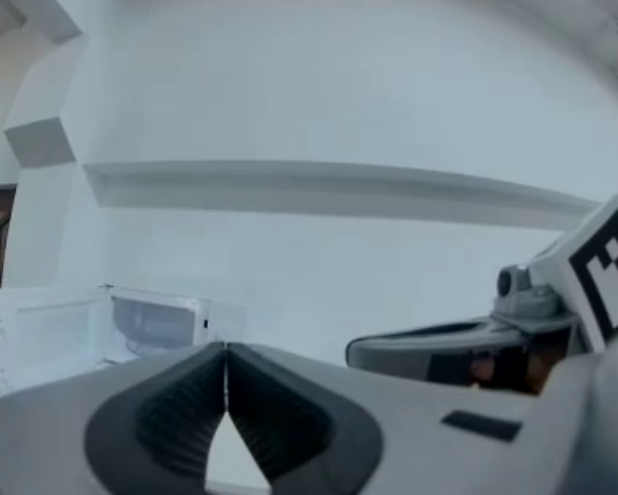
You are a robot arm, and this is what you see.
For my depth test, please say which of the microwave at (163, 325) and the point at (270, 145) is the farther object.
the point at (270, 145)
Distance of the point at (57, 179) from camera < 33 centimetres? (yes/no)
no
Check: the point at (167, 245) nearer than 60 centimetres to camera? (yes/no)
no
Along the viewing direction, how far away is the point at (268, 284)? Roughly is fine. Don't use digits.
ninety-three centimetres
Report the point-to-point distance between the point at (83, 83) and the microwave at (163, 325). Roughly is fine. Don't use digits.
one hundred seven centimetres
